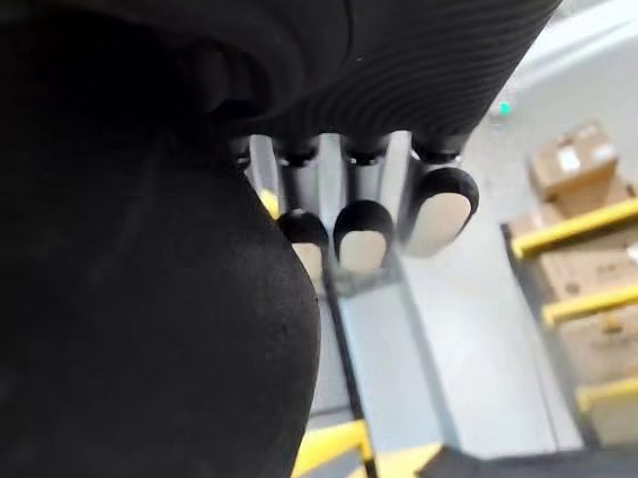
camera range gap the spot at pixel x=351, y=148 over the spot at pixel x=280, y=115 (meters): 0.03
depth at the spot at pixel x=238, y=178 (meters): 0.07
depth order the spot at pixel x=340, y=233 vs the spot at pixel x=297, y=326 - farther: spot at pixel x=340, y=233
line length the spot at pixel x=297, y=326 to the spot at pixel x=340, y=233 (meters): 0.05
